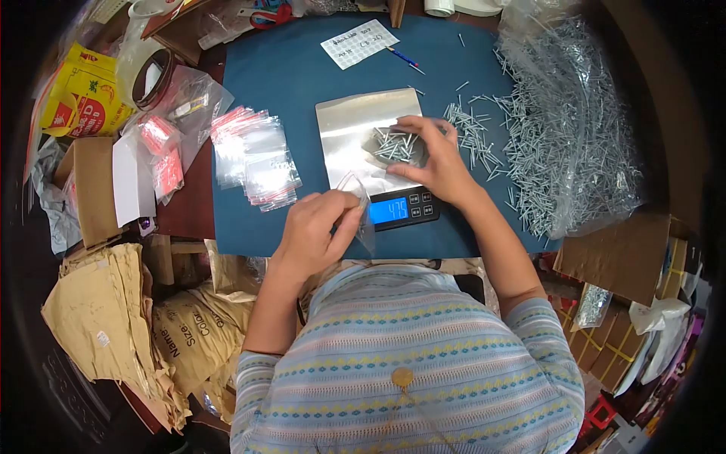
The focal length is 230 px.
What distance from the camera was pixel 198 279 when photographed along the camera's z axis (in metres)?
0.85

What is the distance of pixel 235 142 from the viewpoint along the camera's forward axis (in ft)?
1.12

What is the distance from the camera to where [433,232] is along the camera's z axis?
0.38 m

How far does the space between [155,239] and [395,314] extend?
718 millimetres

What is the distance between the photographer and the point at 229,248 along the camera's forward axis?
59.8cm

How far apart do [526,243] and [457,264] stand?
15.7 cm

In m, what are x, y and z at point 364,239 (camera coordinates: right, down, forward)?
(0.002, 0.017, 0.289)

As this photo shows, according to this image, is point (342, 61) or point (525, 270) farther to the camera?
point (342, 61)

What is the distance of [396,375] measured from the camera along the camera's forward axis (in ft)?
0.57

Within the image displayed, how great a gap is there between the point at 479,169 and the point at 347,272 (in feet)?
0.95

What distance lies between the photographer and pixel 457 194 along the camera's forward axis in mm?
281

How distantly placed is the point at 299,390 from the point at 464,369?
0.15 m

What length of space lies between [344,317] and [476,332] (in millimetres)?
133

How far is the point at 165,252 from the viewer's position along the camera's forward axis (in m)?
0.51

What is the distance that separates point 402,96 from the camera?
0.32 m

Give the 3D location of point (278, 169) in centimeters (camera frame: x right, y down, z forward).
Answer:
(-14.0, -9.3, 35.9)

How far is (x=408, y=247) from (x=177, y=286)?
0.94 metres

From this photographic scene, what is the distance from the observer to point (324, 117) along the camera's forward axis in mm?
322

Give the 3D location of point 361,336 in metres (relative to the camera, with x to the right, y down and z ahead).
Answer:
(-0.002, 0.106, 0.203)
